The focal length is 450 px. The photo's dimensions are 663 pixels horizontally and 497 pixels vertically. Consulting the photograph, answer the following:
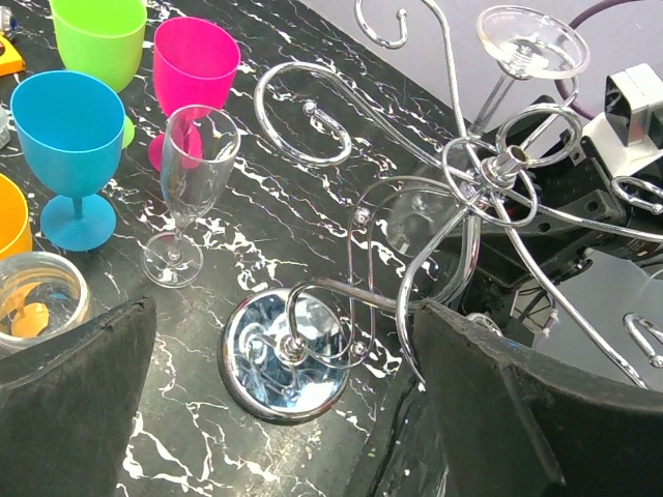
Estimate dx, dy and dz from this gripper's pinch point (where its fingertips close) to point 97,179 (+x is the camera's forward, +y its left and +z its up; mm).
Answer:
(216, 183, 78)

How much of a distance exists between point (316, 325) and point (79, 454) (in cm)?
41.7

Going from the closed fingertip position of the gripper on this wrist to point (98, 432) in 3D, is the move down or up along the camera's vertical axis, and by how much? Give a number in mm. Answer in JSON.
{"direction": "down", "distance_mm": 25}

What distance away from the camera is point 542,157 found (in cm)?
40.1

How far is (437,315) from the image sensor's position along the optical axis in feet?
0.431

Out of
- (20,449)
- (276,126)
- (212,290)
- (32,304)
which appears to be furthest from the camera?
(276,126)

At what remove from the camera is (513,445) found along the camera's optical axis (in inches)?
3.46

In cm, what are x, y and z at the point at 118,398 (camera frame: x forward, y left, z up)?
(11.3, 5.6, -4.0)

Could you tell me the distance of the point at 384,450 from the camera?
48.7cm

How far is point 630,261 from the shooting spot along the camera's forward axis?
0.832 meters

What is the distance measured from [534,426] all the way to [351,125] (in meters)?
0.666

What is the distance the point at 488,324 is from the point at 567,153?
0.306 m

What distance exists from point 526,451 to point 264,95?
0.653m

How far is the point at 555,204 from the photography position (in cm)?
36.6

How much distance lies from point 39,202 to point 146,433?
0.880 feet

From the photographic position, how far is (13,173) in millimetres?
453

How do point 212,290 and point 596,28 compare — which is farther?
point 596,28

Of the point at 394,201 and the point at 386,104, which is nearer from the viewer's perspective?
the point at 394,201

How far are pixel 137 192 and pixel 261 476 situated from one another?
1.105ft

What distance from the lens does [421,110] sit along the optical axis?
0.801 m

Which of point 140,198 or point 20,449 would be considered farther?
point 140,198

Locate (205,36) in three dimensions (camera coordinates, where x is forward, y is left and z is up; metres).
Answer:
(0.449, 0.129, 0.218)

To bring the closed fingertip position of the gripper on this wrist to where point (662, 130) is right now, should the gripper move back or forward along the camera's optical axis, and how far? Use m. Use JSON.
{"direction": "forward", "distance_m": 0.167}

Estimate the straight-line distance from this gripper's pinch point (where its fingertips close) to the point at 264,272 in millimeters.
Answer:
381

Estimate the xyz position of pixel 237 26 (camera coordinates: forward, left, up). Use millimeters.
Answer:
(714, 152, 360)

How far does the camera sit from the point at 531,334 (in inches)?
25.45

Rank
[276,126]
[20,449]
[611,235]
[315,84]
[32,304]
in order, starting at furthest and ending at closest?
[315,84] → [276,126] → [611,235] → [32,304] → [20,449]
